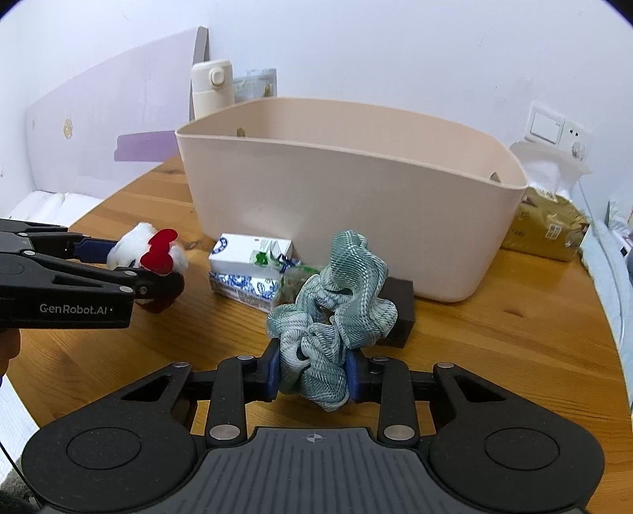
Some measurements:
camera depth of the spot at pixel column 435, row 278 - 20.6 centimeters
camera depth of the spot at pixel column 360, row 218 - 19.0 centimeters
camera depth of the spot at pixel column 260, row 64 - 56.0 centimeters
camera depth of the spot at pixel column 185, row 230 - 30.7 centimeters
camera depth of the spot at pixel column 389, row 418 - 6.4 centimeters
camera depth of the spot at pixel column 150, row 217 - 33.1 centimeters
